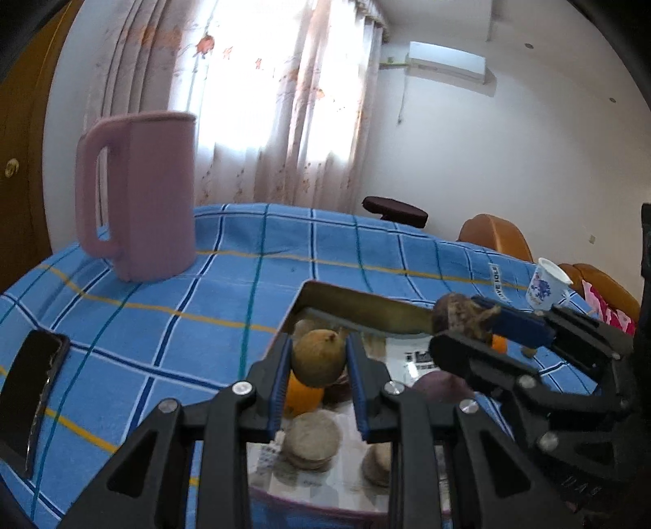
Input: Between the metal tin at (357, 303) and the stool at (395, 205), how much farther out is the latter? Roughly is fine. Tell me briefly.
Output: Looks like 185 centimeters.
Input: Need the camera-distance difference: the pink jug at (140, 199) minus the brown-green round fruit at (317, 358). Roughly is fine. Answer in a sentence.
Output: It's 12 centimeters farther away.
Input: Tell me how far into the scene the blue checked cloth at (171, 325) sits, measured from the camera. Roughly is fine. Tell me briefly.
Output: Estimated at 21 centimeters.
